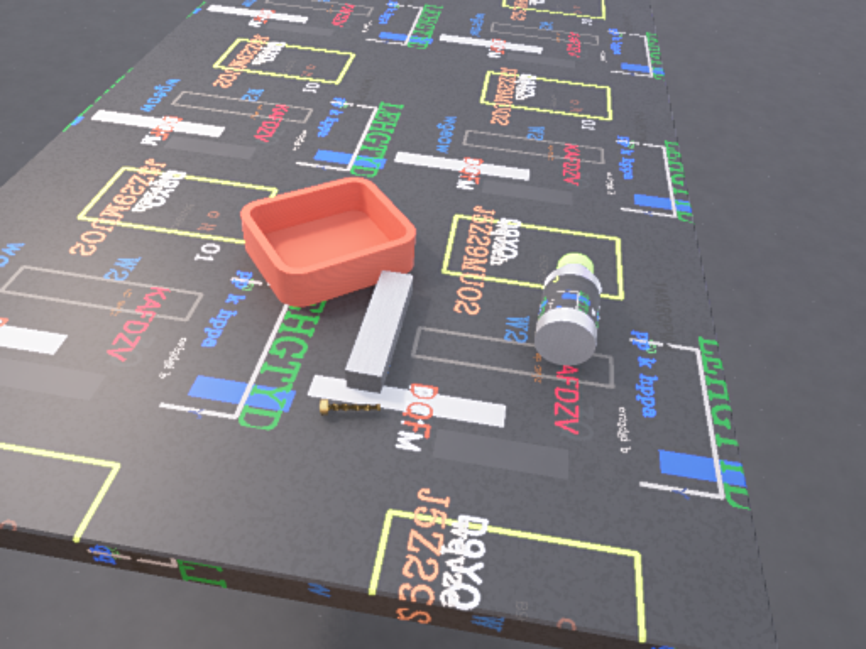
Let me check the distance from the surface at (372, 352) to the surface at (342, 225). Approx. 18.6 centimeters.
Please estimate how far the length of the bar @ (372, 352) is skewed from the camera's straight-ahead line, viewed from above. Approx. 6°.
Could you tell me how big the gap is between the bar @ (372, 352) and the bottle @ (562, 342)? Approx. 10.6 centimeters.
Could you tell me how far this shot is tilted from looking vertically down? Approx. 47°.
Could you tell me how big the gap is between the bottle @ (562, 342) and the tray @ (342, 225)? Approx. 11.8 centimeters.
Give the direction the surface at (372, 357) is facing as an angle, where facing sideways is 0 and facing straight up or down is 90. Approx. 90°.
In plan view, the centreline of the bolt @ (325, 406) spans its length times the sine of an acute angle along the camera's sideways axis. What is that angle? Approx. 83°.
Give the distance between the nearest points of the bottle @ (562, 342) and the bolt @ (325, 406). Approx. 13.1 centimeters.
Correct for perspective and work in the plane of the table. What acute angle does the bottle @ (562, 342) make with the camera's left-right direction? Approx. 77°.
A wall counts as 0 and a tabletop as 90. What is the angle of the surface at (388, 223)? Approx. 3°.
